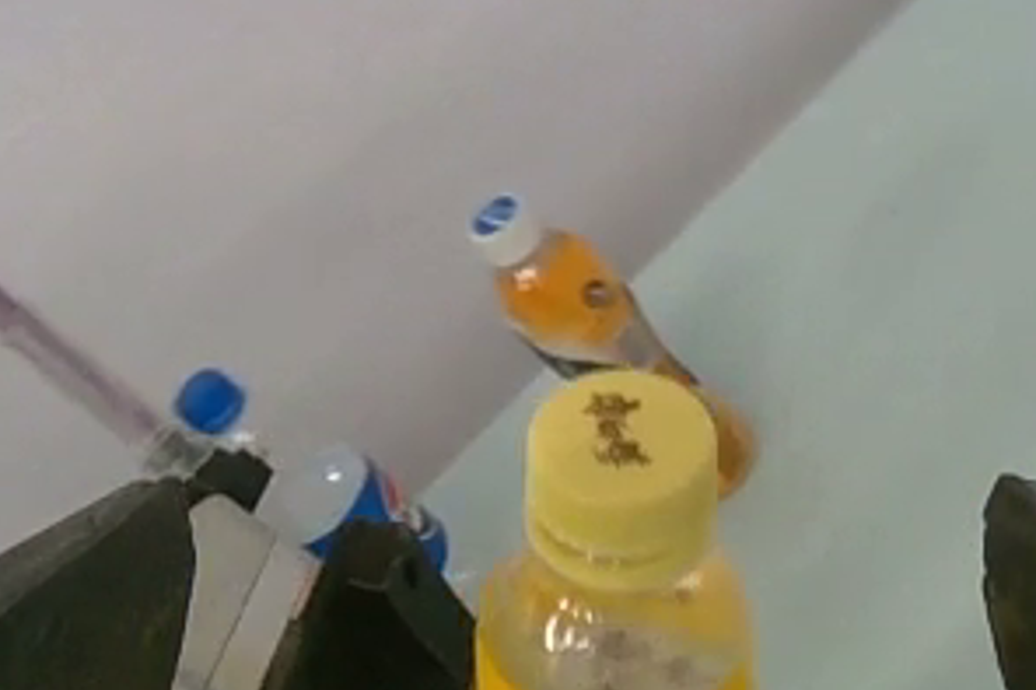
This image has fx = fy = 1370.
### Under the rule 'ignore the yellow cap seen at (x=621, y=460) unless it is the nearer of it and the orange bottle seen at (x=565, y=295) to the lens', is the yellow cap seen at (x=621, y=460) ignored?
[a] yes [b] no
[b]

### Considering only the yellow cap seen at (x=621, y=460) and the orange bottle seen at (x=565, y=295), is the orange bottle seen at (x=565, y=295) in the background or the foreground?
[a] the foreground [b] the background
[b]

